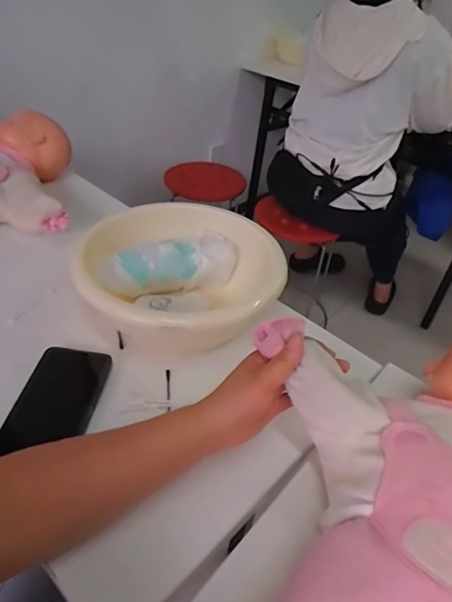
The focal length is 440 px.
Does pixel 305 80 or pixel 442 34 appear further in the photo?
pixel 305 80

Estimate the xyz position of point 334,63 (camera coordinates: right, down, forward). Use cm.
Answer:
(28.8, -62.9, 116.1)

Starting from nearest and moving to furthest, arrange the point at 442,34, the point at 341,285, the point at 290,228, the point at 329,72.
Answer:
the point at 442,34, the point at 329,72, the point at 290,228, the point at 341,285

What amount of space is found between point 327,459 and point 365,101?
106.9 cm

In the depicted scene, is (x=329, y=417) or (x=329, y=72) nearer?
(x=329, y=417)

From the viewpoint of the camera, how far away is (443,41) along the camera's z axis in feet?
3.538

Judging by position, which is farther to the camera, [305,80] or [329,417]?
[305,80]

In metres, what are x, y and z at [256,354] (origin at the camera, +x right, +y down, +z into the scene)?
(0.027, 0.047, 0.388)

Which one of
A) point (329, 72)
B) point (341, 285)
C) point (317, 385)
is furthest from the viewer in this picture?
point (341, 285)

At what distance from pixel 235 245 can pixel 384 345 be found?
136.0 centimetres

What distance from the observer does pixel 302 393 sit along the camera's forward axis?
37.1cm

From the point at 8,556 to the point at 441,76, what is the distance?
1.335 metres

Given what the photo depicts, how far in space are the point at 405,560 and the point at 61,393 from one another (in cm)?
33.5

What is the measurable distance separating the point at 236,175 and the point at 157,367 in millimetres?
1237

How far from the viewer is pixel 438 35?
1.068m

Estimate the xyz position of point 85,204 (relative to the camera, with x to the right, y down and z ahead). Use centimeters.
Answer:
(-28.4, -19.6, 88.3)

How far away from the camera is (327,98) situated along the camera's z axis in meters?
1.207

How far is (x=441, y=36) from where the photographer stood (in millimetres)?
1069

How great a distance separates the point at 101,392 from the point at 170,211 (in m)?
0.268

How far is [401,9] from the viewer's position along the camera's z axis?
1061mm

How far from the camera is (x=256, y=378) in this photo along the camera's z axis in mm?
364

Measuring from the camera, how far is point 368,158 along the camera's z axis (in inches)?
48.85

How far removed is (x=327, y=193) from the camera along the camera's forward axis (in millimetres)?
1282
